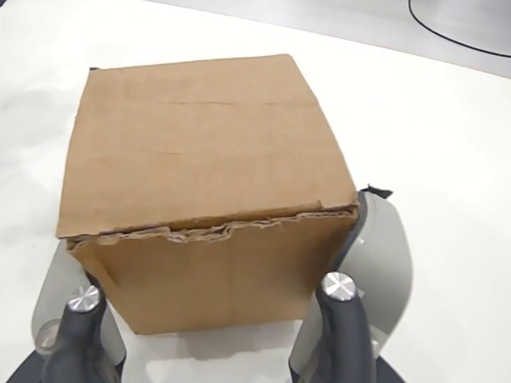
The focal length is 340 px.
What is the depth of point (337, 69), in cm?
29.1
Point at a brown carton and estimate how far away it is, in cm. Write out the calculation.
Position in the image: (208, 206)
Edge pixels: (60, 207), (352, 182)
Span in the image = √((352 − 60)² + (207 − 182)²) = 293 px
Physical span ≈ 8.0 cm
Distance from the camera = focal length × physical span ÷ span in the image = 340 × 8.0 ÷ 293 = 9.3 cm
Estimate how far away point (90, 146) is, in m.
0.104
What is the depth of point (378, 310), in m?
0.080
